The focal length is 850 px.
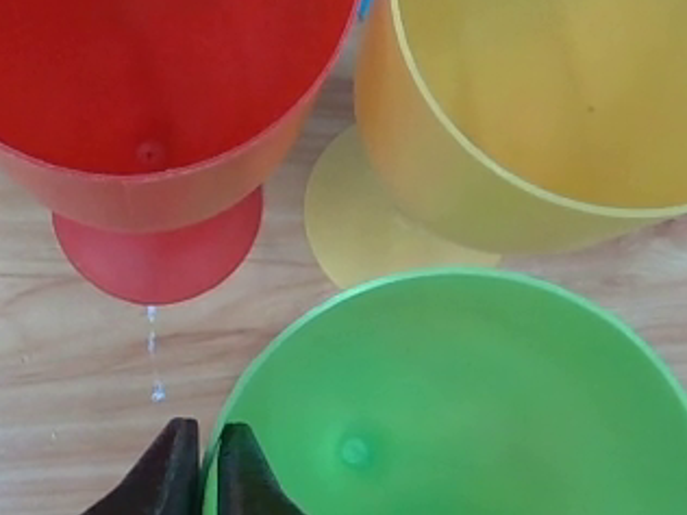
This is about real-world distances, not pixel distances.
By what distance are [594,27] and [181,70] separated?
0.346ft

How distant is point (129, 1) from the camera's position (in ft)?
0.686

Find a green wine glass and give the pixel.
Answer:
(470, 450)

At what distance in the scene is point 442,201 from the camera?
0.171 m

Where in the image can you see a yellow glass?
(622, 16)

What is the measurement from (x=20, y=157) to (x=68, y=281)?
168mm

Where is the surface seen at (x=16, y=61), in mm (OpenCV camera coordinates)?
(-73, -44, 186)

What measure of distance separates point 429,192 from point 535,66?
82 mm

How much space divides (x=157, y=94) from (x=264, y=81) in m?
0.040

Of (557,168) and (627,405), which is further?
(557,168)

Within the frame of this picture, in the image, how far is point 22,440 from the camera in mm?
277

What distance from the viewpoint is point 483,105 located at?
24.9 cm

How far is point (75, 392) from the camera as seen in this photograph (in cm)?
28.3

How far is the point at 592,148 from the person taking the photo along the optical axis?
0.757 feet

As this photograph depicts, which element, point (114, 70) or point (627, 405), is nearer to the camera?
point (627, 405)

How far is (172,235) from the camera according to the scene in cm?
29.6

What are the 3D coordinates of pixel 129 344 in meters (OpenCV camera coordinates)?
(-0.075, 0.030, 0.289)

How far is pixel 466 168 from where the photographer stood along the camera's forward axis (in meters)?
0.149
